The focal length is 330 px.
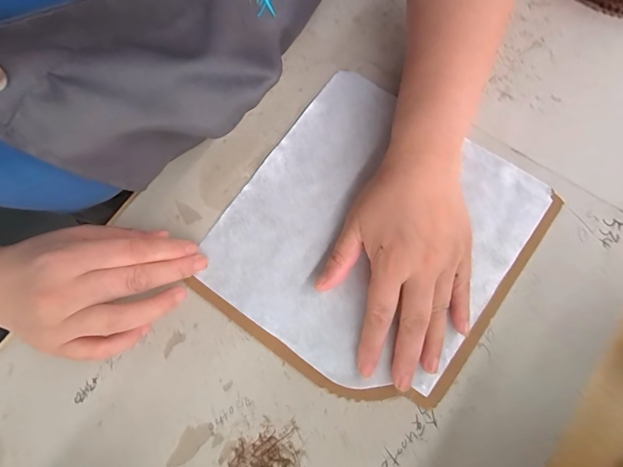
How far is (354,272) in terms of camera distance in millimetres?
260

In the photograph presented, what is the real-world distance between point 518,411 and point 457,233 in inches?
5.32

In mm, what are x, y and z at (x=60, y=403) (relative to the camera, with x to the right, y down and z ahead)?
(-185, 126, 244)

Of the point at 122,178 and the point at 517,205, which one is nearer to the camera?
the point at 122,178

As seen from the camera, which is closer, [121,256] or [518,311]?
[121,256]

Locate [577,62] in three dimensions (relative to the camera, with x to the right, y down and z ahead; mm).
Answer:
(245, -157, 304)

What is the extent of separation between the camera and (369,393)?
0.24 m

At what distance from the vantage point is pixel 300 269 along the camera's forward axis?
26.3 cm

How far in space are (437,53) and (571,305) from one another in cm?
21.3

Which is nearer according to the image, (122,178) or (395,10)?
(122,178)

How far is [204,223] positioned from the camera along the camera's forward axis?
274 millimetres

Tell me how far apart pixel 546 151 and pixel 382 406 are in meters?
0.25

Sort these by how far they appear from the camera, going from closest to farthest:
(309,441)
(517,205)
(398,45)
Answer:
(309,441)
(517,205)
(398,45)

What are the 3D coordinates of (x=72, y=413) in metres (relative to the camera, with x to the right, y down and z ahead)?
(-0.176, 0.133, 0.243)

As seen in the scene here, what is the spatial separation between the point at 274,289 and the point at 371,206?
0.10 metres

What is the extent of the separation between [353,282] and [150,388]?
173 mm

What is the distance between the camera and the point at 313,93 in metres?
0.30

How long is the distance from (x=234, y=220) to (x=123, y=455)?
0.19 metres

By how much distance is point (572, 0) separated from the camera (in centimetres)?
31.5

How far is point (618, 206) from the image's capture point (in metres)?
0.27

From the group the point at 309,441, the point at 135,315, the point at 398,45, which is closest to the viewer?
the point at 135,315

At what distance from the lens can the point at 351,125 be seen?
0.29 m

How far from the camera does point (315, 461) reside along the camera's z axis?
0.23m
